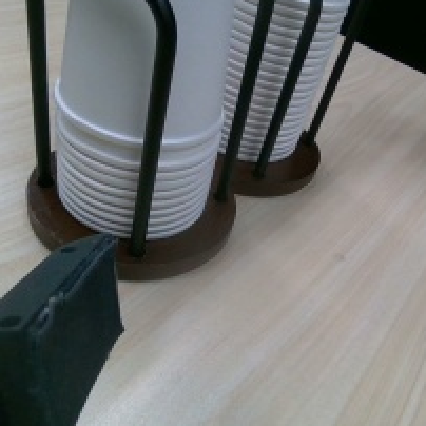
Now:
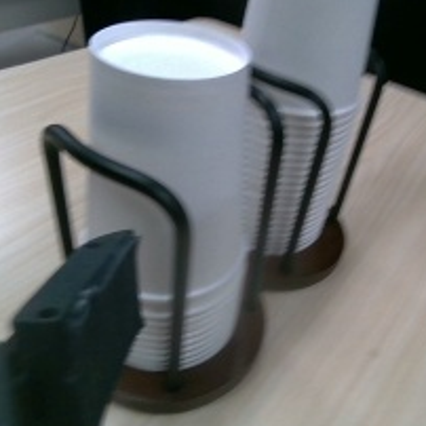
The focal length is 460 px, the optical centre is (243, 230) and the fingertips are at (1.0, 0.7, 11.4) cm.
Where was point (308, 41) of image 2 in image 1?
out of view
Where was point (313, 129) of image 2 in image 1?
[300, 19]
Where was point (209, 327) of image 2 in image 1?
[181, 192]
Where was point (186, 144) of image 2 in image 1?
out of view
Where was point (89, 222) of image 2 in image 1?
[63, 69]
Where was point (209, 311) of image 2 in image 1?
[184, 169]
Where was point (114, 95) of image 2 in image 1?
out of view
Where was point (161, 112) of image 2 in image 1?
out of view
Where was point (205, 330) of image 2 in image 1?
[176, 193]
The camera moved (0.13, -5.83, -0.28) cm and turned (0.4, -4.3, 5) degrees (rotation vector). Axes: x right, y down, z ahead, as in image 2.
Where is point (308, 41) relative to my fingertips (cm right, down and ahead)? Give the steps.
Same point in image 1: out of view, so can't triangulate
Depth ≈ 21.1 cm
Right of the camera = (x - centre x) * depth / focal length = (308 - 243) * 21.1 / 460 = 3.0 cm
Down from the camera = (y - centre y) * depth / focal length = (41 - 230) * 21.1 / 460 = -8.7 cm
From the fingertips = (right, down, depth) - fingertips = (3.0, -8.7, 21.1) - (1.0, 0.7, 11.4) = (2.0, -9.4, 9.7) cm
Between the fingers? no
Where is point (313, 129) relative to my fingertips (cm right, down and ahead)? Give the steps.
Same point in image 1: (300, 19)
Lens distortion: small
Without the rotation = (300, 19) rotated by (-0.4, 4.3, -5) degrees = (316, 15)
Shift in y = 15 - 129 = -114 px
Pixels from centre = 15 - 230 = -215 px
Depth = (focal length * move down - pixels from centre * move ahead) / shift = (460 * (-5.83) - (-215) * (-0.28)) / (-114) = (-2681.8 - 60.2) / (-114) = -2742 / (-114) = 24.1 cm
Right of the camera = (x - centre x) * depth / focal length = (313 - 243) * 24.1 / 460 = 3.7 cm
Down from the camera = (y - centre y) * depth / focal length = (129 - 230) * 24.1 / 460 = -5.3 cm
From the fingertips = (right, down, depth) - fingertips = (3.7, -5.3, 24.1) - (1.0, 0.7, 11.4) = (2.7, -6.0, 12.7) cm
Between the fingers? no
